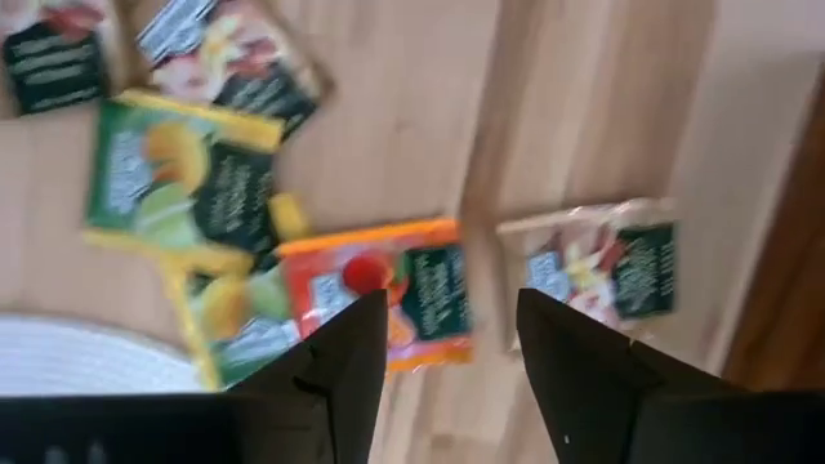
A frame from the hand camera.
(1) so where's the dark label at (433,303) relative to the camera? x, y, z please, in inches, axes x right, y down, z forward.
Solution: [0.2, 1.2, 7.1]
